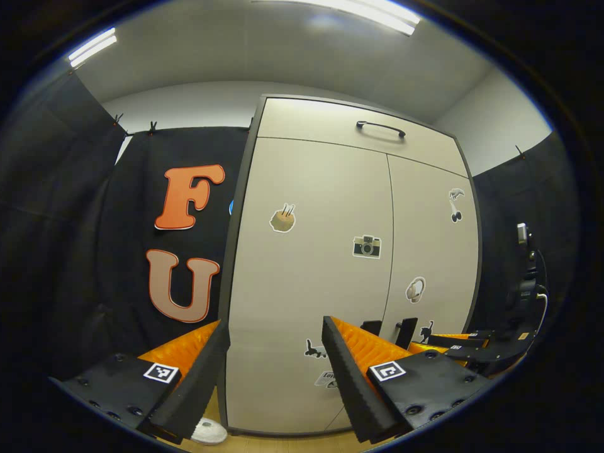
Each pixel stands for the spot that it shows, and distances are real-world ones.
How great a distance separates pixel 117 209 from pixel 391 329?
0.95 m

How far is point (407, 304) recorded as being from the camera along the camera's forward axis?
0.935 ft

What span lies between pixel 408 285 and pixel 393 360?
0.25 metres

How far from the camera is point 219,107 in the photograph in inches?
59.15

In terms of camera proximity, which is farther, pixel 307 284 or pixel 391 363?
pixel 307 284

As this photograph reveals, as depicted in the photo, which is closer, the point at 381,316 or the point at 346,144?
the point at 381,316

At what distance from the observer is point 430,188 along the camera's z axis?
0.34 metres

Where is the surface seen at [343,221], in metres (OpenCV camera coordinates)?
(0.066, -0.008, 0.310)

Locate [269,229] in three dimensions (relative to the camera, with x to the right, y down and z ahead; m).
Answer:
(-0.048, 0.006, 0.296)

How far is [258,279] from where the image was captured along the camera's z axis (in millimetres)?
277

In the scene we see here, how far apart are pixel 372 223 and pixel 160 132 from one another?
1.07 m

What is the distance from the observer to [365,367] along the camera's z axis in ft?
0.25

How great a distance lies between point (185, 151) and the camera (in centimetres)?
72.0

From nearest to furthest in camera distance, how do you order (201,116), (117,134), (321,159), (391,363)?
(391,363) < (321,159) < (117,134) < (201,116)

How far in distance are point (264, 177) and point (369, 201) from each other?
7.03 inches

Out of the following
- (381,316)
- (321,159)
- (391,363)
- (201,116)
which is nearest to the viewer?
(391,363)

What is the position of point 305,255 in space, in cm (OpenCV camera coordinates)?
(0.6, 4.9, 29.2)

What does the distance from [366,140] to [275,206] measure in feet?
0.79

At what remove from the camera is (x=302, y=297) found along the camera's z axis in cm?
27.7

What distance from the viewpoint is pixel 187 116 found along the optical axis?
1419mm

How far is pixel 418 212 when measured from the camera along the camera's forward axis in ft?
1.07

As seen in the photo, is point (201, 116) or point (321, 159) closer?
point (321, 159)

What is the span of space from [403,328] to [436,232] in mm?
201
